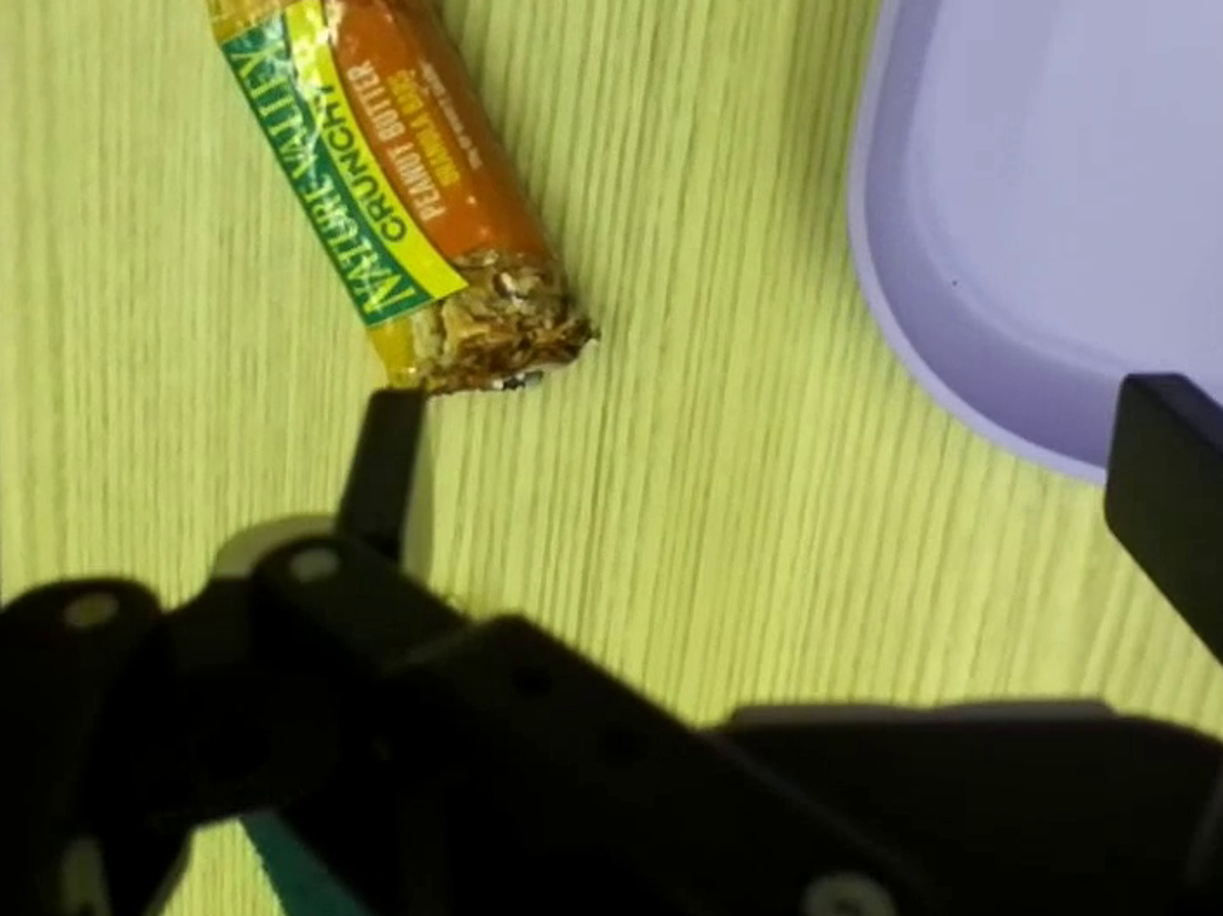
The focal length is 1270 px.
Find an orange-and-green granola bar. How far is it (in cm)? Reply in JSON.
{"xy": [401, 132], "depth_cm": 25.4}
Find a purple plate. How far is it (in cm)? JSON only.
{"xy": [1183, 25], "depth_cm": 25.3}
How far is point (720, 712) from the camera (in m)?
0.311
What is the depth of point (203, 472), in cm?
30.9
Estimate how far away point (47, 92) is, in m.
0.287
